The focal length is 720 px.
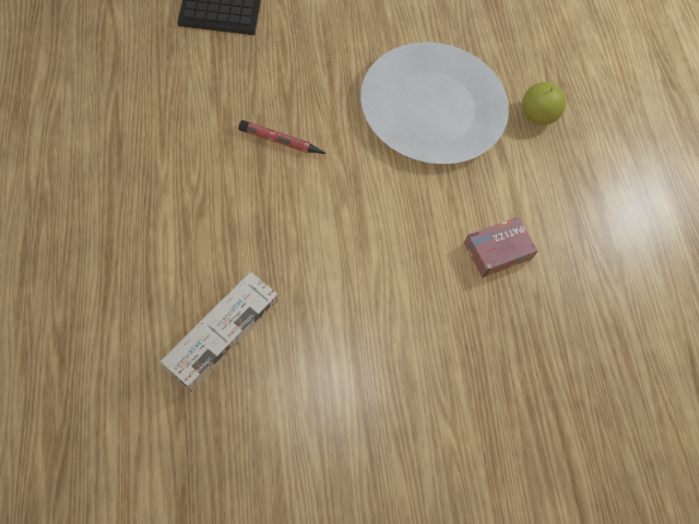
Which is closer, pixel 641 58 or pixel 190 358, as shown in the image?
pixel 190 358

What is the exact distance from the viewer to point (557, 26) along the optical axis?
4.245 ft

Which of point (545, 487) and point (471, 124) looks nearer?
point (545, 487)

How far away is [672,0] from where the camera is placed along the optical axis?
134.6cm

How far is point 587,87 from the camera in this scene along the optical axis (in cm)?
124.0

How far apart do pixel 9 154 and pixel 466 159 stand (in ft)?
2.296

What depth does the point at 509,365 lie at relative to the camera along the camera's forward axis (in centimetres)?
101.5

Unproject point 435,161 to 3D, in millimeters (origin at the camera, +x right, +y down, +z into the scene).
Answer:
(134, -158, 1128)

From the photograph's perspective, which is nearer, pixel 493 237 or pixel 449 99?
pixel 493 237

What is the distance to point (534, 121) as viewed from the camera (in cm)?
117.2

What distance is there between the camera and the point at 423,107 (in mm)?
1187

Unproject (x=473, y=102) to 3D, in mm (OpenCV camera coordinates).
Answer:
(206, -267, 1201)

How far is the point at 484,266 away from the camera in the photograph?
104.8 cm

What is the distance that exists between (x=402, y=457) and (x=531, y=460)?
0.569 feet

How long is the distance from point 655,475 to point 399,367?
371 mm

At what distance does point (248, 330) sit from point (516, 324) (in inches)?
15.08

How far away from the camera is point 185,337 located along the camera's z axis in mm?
956

